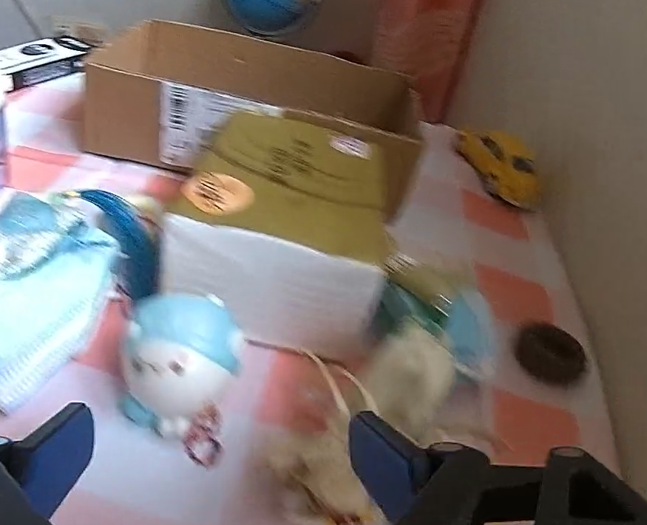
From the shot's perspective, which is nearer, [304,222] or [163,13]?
[304,222]

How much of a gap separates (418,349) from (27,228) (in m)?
0.186

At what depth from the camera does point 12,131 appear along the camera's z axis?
369mm

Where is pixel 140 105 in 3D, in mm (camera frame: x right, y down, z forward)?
(-115, -103, 331)

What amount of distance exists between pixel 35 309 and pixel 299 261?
0.110 m

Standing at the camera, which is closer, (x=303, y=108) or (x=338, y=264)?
(x=338, y=264)

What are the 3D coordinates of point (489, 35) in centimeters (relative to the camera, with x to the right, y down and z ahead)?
(26.6, -34.6, 77.6)

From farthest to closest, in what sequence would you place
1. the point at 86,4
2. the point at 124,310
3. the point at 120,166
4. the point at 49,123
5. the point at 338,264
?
the point at 86,4, the point at 49,123, the point at 120,166, the point at 124,310, the point at 338,264

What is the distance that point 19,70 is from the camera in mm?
424

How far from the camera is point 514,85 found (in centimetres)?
62.0

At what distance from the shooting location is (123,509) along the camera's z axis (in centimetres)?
17.2

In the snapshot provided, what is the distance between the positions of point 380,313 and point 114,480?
0.452 ft

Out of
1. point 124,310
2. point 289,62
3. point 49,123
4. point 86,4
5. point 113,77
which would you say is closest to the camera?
point 124,310

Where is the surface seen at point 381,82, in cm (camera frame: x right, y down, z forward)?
(5.2, -14.9, 44.3)

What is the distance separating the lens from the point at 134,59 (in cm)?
40.4

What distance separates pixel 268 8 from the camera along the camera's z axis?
42.16 inches

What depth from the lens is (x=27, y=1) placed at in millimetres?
1246

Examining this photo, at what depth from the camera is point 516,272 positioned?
0.370 m

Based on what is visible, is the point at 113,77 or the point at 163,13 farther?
the point at 163,13

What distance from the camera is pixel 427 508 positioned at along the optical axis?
73 millimetres

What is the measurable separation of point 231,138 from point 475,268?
18.0 cm

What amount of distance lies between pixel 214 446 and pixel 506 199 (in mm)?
337
